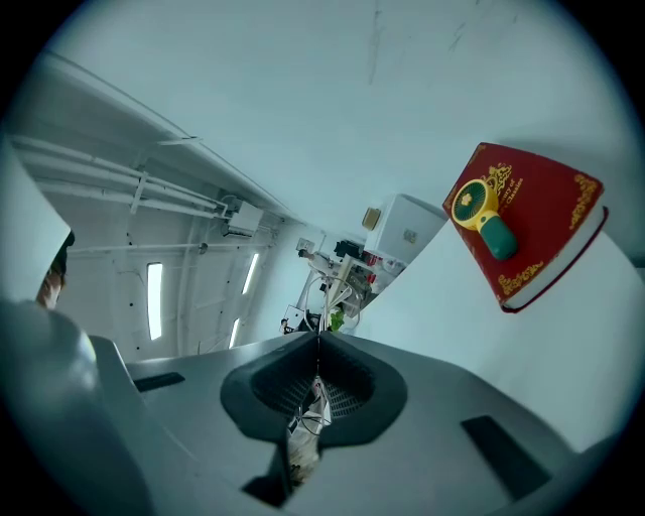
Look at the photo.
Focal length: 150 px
The surface at 406,260 sits deeper in the scene than the surface at 460,204, by 465 mm.
The z-distance from the camera to the surface at 369,375 is 62 mm.
The camera depth at the surface at 370,351 is 79 mm.
From the viewpoint of this photo, the surface at 378,354 is 76 mm away.
Seen from the camera, the surface at 345,357 lies at a depth of 80 mm.
